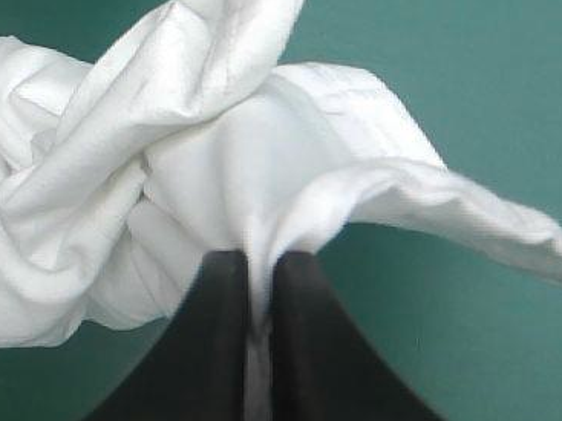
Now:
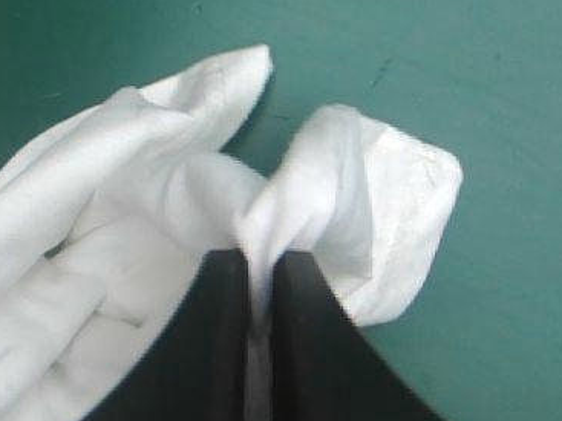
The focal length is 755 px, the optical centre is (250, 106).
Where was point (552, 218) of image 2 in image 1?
[390, 225]
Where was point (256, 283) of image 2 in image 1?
on the gripper
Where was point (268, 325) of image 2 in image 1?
on the gripper
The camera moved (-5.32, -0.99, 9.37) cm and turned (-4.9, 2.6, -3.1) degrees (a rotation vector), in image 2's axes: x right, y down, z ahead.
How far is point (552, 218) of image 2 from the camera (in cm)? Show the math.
In image 1: (390, 225)
Lens distortion: small
With the camera's turn undone = (390, 225) rotated by (4.9, -2.6, 3.1) degrees = (349, 165)
Shift in x = 349 - 552 = -203 px
Pixels from centre = 349 - 250 = 99 px
Depth = (focal length · move right - pixels from centre · move ahead) / shift = (755 · (-5.32) - 99 · 9.37) / (-203) = (-4016.6 - 927.63) / (-203) = -4944.23 / (-203) = 24.4 cm
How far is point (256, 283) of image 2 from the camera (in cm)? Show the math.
In image 1: it moves with the camera, so can't triangulate
Estimated depth ≈ 10.9 cm
